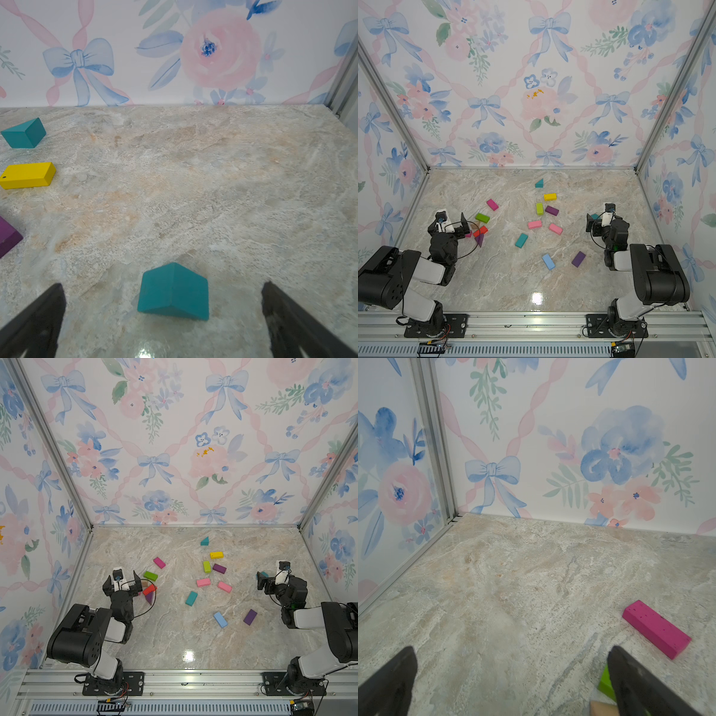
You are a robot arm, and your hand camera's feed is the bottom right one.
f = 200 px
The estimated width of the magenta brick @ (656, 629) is 3 centimeters.
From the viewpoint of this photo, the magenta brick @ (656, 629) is 22 centimeters away.
